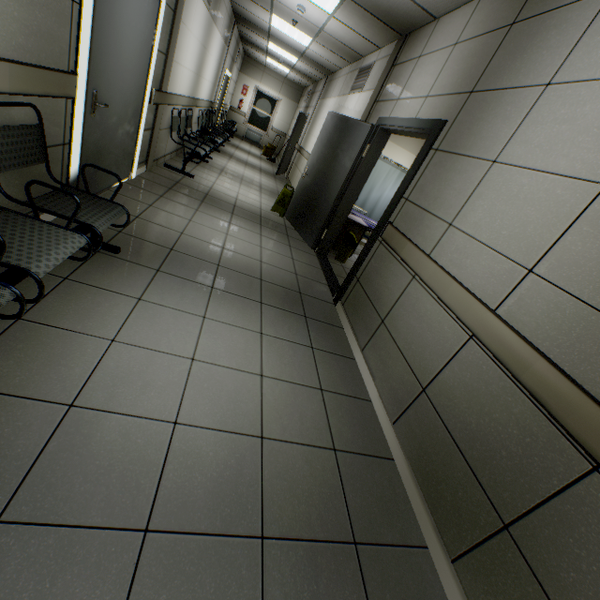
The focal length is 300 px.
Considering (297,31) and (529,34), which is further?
(297,31)

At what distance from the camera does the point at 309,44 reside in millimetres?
7156

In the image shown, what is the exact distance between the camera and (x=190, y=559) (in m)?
1.21

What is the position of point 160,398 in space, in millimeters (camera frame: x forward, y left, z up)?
(1719, 798, -567)

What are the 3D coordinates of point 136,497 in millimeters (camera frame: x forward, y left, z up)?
(1295, 706, -852)

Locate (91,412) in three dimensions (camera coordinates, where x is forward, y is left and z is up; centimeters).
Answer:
(150, 104, -56)

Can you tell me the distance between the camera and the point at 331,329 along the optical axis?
3223mm

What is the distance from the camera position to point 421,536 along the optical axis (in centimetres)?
171

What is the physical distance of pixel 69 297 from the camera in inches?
80.4

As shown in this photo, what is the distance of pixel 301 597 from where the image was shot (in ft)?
4.12

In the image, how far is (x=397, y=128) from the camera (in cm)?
371

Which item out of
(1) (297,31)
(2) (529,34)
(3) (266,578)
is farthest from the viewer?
(1) (297,31)

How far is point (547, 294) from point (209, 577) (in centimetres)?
199

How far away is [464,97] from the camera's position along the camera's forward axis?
265cm

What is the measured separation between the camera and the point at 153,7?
328cm

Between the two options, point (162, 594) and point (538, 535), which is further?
point (538, 535)

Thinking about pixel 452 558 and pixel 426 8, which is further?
pixel 426 8

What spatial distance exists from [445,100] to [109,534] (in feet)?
13.0

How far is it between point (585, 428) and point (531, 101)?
2018mm

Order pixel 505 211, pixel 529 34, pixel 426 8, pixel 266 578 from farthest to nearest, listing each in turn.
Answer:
pixel 426 8
pixel 529 34
pixel 505 211
pixel 266 578

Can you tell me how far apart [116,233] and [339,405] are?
8.70 feet

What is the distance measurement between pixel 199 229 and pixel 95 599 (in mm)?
3528

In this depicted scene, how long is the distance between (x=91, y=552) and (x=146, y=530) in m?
0.19
